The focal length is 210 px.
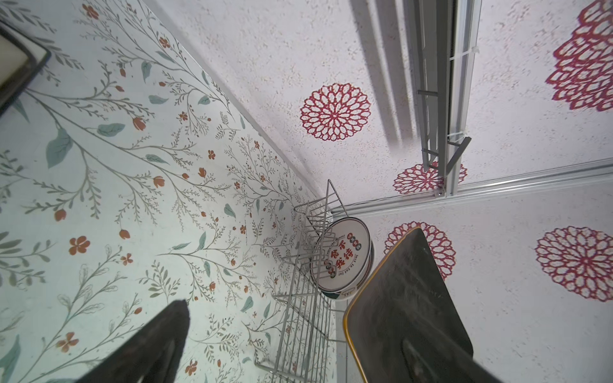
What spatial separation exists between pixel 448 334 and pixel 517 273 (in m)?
0.495

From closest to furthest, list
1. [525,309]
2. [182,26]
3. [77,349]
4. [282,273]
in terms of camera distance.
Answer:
[77,349] → [182,26] → [282,273] → [525,309]

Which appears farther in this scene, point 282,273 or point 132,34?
point 282,273

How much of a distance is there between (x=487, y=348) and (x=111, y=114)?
0.922 meters

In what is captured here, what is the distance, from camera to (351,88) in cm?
47.3

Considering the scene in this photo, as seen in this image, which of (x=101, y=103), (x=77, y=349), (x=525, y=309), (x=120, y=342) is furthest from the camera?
(x=525, y=309)

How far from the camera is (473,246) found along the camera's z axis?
2.181 feet

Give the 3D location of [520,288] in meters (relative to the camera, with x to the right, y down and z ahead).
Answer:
(0.623, 0.247, 0.577)

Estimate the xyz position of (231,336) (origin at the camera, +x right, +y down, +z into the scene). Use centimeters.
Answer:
(-9.2, 22.0, 34.5)

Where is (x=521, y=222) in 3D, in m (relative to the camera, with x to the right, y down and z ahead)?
(0.686, 0.089, 0.632)

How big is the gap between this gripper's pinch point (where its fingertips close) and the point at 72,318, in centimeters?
23.3

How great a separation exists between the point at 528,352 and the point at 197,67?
957 millimetres

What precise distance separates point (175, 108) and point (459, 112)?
1.808ft

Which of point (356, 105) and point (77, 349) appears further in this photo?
point (356, 105)

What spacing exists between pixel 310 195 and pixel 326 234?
133mm

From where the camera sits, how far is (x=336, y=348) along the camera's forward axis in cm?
66.4

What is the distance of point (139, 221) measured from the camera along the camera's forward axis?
262mm

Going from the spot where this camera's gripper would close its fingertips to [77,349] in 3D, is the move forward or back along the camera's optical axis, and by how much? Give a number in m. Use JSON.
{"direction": "forward", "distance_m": 0.104}

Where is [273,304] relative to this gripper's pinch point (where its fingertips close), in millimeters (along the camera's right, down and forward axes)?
(-31, 173, 356)

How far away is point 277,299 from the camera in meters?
0.449

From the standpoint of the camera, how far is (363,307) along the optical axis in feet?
0.745

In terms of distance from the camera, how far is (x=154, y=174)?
0.289 metres

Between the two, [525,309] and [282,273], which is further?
[525,309]

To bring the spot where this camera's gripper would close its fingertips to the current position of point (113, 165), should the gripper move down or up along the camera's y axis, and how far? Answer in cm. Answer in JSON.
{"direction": "up", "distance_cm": 7.8}

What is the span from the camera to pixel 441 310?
12.02 inches

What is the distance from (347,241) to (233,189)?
344mm

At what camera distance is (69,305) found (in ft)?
0.651
